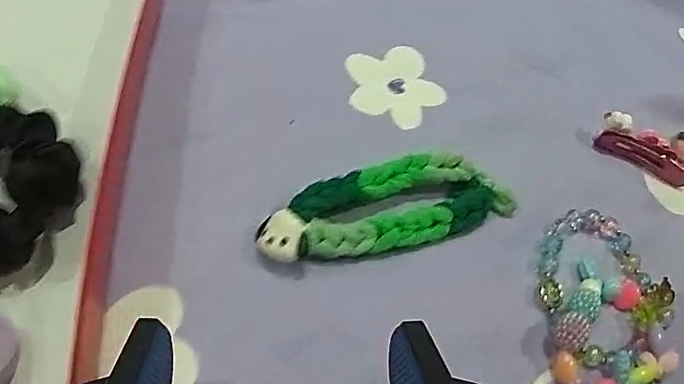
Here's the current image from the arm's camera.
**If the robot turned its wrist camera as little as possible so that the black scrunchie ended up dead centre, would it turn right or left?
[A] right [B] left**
B

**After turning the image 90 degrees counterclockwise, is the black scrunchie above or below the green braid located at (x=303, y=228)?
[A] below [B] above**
A

